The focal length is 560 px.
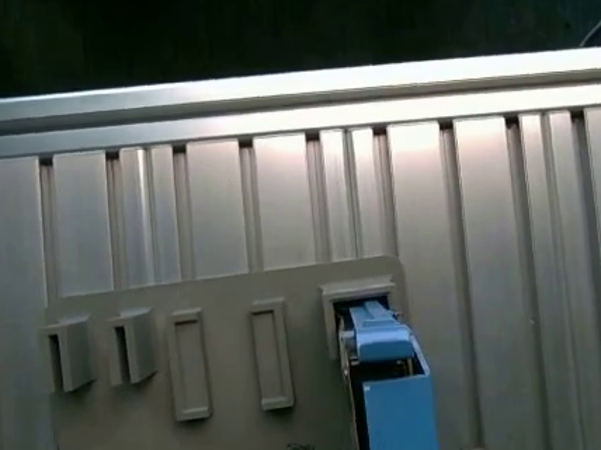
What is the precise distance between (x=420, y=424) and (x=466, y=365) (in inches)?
6.61

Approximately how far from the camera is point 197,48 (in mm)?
1188

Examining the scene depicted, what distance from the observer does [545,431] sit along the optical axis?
31.1cm

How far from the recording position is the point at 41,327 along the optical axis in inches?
13.27

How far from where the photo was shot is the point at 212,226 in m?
0.332

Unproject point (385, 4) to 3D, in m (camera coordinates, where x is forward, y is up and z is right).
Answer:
(1.156, 0.465, 0.180)

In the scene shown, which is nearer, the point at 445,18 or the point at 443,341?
the point at 443,341

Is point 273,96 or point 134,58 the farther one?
point 134,58

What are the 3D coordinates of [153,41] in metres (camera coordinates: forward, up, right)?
(1.199, 0.389, -0.307)

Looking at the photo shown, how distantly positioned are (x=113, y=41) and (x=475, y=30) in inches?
30.14

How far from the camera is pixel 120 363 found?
30.4cm

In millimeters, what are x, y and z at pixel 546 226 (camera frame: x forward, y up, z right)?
(317, -1, 146)

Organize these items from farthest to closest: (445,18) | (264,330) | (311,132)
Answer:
1. (445,18)
2. (311,132)
3. (264,330)

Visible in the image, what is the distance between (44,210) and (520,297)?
28.6cm

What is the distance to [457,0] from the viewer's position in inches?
45.03

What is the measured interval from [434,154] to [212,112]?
0.442 ft

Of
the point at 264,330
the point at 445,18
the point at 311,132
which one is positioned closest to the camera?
the point at 264,330

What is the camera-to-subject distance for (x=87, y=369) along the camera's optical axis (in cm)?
32.1

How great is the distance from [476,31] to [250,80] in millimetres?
953

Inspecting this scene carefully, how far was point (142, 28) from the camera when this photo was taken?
3.947 feet

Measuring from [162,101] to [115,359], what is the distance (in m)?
0.150

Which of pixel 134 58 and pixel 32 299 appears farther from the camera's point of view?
pixel 134 58

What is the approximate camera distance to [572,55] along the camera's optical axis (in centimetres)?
31.8
